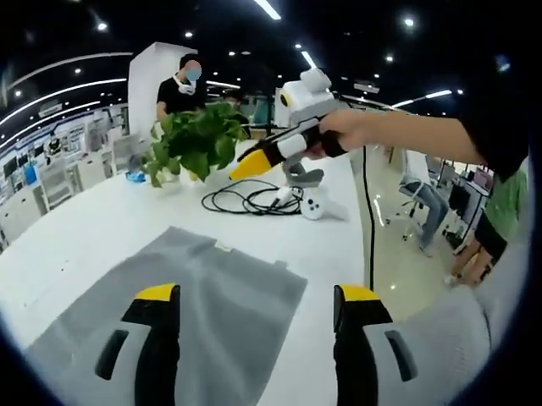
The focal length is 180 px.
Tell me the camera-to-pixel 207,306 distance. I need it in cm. 23.5 cm.
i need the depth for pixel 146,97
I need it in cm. 212.6 cm.
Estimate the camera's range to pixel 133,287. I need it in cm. 23.7 cm.
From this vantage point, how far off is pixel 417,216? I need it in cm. 200.1 cm.
